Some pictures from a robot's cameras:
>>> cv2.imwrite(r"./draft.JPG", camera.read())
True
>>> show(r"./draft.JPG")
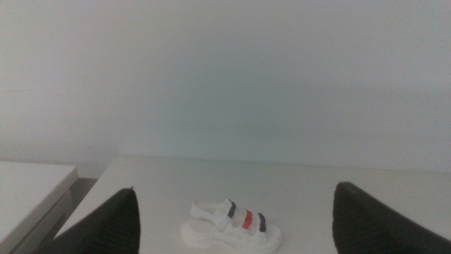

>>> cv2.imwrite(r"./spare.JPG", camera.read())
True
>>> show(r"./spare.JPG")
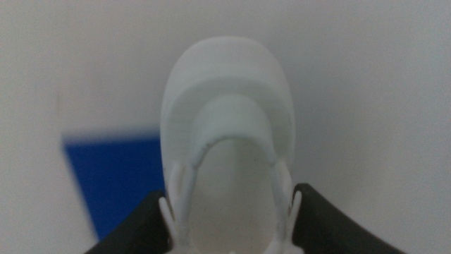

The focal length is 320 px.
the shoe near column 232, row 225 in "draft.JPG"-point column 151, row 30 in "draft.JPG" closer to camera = the shoe near column 232, row 225 in "draft.JPG"
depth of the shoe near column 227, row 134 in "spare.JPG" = 14 centimetres
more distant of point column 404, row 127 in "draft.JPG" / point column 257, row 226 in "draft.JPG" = point column 404, row 127 in "draft.JPG"
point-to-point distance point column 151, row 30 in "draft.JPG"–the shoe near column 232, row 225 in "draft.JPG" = 39 centimetres
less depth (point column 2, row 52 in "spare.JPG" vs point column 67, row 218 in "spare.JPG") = point column 2, row 52 in "spare.JPG"
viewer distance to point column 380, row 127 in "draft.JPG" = 65 centimetres
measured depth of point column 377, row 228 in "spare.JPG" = 22 centimetres
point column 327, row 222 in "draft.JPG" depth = 49 centimetres
